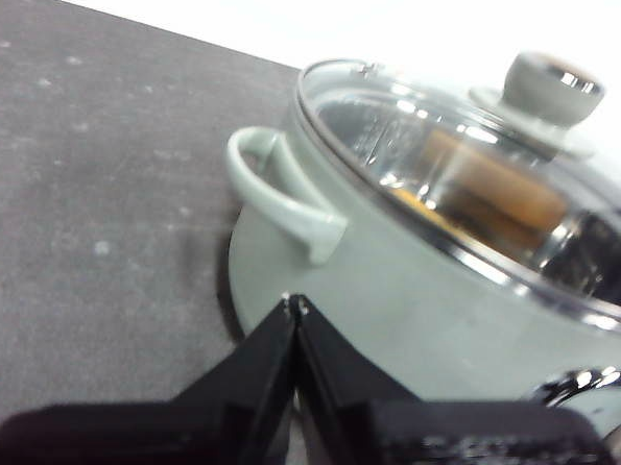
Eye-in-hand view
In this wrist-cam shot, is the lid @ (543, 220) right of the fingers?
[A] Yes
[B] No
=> A
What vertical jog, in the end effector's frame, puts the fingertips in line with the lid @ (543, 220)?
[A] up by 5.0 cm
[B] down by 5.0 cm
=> B
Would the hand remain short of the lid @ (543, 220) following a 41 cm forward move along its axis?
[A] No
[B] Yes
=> A
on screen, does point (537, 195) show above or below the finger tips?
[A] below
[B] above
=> B
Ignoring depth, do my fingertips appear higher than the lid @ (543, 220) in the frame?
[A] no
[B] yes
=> A
